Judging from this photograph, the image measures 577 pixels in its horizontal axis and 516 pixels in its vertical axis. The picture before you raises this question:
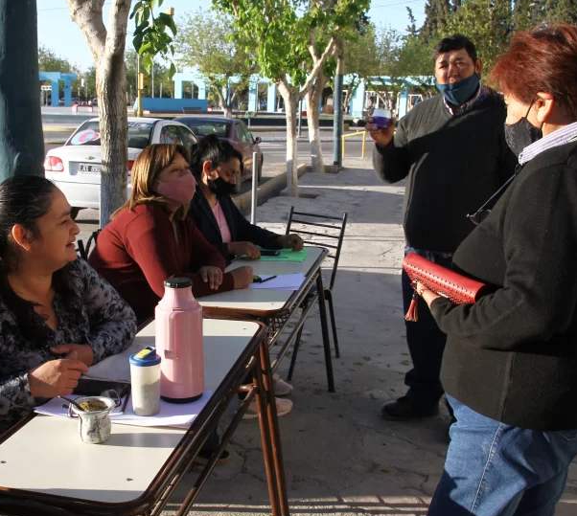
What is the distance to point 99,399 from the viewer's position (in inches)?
69.4

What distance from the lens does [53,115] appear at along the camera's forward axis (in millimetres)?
43277

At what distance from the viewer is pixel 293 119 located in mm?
12501

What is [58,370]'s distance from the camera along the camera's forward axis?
6.13ft

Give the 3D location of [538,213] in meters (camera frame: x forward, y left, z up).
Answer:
(1.53, -0.57, 0.10)

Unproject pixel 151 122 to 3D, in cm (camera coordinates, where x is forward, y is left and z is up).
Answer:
(1099, 219, 218)

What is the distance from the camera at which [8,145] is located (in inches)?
112

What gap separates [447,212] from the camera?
3.47 meters

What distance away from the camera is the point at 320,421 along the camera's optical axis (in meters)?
3.75

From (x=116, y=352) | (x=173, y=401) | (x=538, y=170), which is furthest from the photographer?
(x=116, y=352)

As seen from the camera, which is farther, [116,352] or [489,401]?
[116,352]

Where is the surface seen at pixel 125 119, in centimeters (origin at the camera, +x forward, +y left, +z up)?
(424, 101, 86)

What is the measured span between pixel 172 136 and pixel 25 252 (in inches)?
370

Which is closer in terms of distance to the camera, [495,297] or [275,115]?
[495,297]

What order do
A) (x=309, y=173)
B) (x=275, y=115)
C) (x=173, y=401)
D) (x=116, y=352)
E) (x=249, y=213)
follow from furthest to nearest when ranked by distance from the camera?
(x=275, y=115), (x=309, y=173), (x=249, y=213), (x=116, y=352), (x=173, y=401)

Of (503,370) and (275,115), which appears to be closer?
(503,370)

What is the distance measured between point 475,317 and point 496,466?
387 mm

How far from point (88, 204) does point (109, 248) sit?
22.1 ft

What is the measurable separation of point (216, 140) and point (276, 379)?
146 cm

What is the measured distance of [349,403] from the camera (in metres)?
4.00

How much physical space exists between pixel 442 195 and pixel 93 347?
1.97m

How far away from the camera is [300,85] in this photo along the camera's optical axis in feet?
40.1

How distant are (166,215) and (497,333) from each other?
6.18 ft
